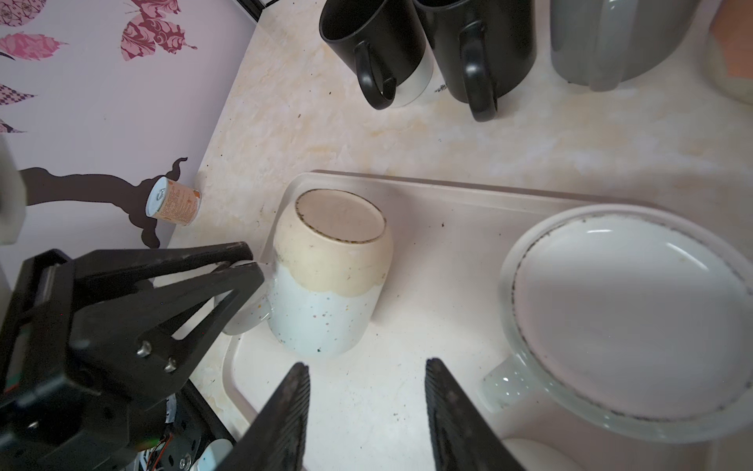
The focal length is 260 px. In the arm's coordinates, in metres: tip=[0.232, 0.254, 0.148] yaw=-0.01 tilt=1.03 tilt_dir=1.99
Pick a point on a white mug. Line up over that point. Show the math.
White mug: pixel (317, 295)
Spot straight below the gripper: (463, 361)
Offset right in the picture ≈ -0.057 m
Offset up in the picture ≈ 0.037 m
Picture right, in the arm's axes = (cos(yaw), sin(yaw)) = (cos(-0.01), sin(-0.01)) = (1.000, -0.010)
Picture up, in the arm's axes = (-sin(yaw), cos(yaw)) = (0.010, 1.000)
Move = offset right × picture right + offset up × picture up = -0.057 × (1.000, -0.010) + 0.037 × (0.010, 1.000) = (-0.057, 0.038) m
Goal = tip + move = (0.232, 0.254) + (-0.057, 0.038) = (0.175, 0.292) m
Length of the move = √((-0.057)² + 0.038²) = 0.069 m
Lined up to begin with (within 0.02 m)? 0.069 ≥ 0.02, so no
